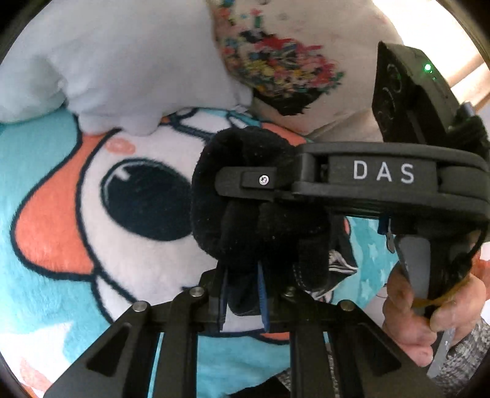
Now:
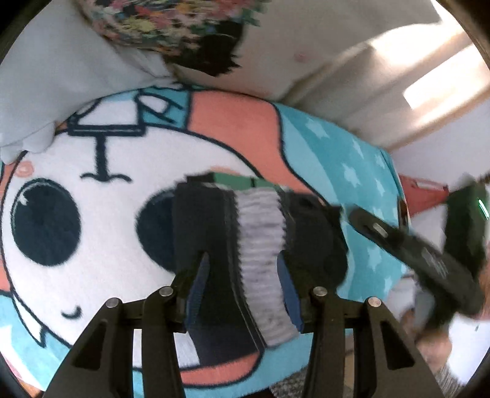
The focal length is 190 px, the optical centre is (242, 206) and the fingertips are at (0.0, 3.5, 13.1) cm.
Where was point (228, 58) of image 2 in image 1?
[301, 108]
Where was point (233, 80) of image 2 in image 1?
[291, 120]
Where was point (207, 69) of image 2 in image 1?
[282, 110]
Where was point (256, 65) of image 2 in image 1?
[312, 114]
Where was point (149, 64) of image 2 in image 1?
[242, 94]
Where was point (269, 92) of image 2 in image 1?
[306, 131]
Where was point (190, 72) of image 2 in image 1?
[265, 108]
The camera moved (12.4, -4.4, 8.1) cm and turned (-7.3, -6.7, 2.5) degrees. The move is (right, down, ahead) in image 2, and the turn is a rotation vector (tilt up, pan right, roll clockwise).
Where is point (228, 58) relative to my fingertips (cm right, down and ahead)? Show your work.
Same point in image 1: (301, 108)
Lens distortion: too large to triangulate
Depth ≈ 14.3 cm
Right of the camera ≈ -1.4 cm
Down from the camera ≈ -14.3 cm
Offset = (right, down, depth) - fingertips = (-1.4, -14.3, 14.3) - (0.0, 3.5, 13.1) = (-1.4, -17.8, 1.2) cm
Between the fingers? no
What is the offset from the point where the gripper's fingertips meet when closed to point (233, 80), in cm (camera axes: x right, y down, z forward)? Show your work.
Same point in image 1: (291, 120)
Lens distortion: too large to triangulate
Depth ≈ 19.2 cm
Right of the camera ≈ -1.2 cm
Down from the camera ≈ -15.2 cm
Offset = (right, down, depth) - fingertips = (-1.2, -15.2, 19.2) - (0.0, 3.5, 13.1) = (-1.2, -18.7, 6.1) cm
Between the fingers? no
